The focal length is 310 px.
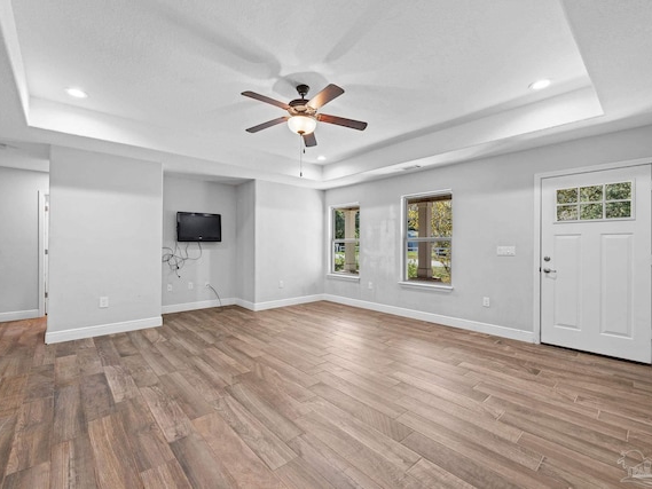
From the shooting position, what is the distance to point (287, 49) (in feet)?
7.79

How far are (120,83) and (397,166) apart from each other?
3.57 m

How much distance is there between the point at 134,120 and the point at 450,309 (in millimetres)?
4995

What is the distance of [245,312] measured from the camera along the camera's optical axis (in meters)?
5.44

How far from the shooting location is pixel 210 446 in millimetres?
1833

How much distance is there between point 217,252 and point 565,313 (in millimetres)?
5402

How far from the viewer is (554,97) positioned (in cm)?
319

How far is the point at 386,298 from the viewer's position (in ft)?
18.1

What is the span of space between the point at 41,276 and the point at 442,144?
252 inches

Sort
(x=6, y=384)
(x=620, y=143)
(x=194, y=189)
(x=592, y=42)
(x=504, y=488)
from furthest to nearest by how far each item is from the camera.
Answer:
(x=194, y=189) → (x=620, y=143) → (x=6, y=384) → (x=592, y=42) → (x=504, y=488)

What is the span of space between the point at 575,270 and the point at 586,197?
839 millimetres

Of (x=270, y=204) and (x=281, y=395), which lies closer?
(x=281, y=395)

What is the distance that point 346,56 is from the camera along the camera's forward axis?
2.48 meters

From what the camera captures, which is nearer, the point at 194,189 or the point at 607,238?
the point at 607,238

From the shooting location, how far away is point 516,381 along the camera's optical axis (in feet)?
9.16

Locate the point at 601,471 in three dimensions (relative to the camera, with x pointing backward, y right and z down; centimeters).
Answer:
(-172, 148, 122)

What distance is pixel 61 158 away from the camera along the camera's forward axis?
3.69 metres

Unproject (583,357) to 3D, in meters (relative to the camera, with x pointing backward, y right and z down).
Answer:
(-3.42, 2.77, 1.22)

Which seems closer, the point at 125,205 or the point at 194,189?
the point at 125,205

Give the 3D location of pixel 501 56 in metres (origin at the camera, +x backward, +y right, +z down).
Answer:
(-2.48, 1.38, -1.48)

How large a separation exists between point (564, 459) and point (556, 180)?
10.2ft

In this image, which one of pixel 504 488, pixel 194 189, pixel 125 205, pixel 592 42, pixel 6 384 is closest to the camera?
pixel 504 488

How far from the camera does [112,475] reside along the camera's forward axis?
157 centimetres
